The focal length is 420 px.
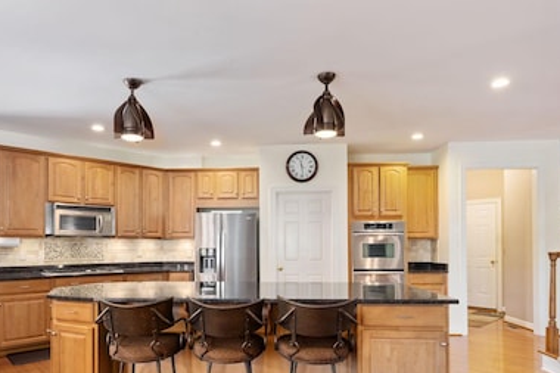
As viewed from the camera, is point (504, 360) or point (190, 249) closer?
point (504, 360)

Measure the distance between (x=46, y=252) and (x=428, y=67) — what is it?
15.6 ft

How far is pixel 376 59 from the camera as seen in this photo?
3.25m

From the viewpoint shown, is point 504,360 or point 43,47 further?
point 504,360

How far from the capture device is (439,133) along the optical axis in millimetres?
5449

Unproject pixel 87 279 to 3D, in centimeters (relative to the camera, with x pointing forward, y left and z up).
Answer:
(493, 234, -113)

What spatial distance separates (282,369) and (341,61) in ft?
7.43

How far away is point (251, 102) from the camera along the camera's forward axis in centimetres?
412

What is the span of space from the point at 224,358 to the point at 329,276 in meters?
3.41

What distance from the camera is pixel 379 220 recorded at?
236 inches

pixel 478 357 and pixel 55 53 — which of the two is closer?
pixel 55 53

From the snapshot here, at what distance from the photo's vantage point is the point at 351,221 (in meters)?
5.94

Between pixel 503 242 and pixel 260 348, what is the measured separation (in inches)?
234

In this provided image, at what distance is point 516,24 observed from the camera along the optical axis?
9.16 feet

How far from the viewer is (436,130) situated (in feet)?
17.4

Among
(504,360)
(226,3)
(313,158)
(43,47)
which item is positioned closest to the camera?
(226,3)

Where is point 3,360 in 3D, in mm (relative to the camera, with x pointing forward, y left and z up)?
(4096, 2902, -1823)

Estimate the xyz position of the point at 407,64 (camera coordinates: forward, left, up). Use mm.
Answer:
(3354, -934, 888)

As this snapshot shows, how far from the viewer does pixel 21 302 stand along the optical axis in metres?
4.38

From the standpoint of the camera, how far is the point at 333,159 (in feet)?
19.1

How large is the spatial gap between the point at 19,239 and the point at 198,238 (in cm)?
223

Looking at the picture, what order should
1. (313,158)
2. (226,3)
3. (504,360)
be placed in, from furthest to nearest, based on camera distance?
(313,158), (504,360), (226,3)

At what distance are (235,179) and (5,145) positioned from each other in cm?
293
